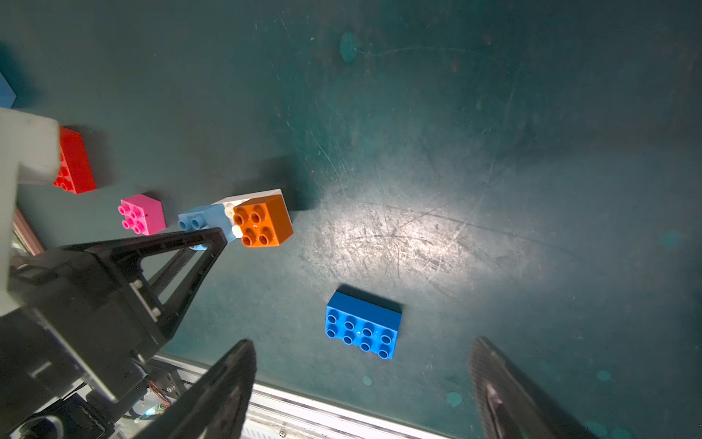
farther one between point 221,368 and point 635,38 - point 635,38
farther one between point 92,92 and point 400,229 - point 92,92
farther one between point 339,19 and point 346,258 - point 346,258
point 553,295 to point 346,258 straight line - 15.1 cm
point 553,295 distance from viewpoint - 16.7 cm
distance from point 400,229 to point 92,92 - 33.8 cm
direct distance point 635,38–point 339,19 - 15.1 cm
